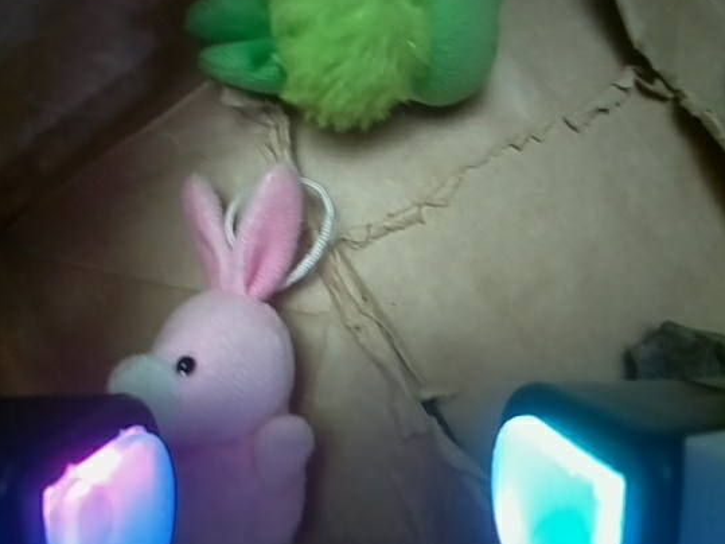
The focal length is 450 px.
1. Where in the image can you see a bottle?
This photo doesn't show any bottle.
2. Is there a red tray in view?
no
3. Point to a pink bunny.
(233,397)
4. At what distance from the camera does point (303,311) appear? Answer in m. Use a full sentence.
The image puts point (303,311) at a depth of 0.124 meters.
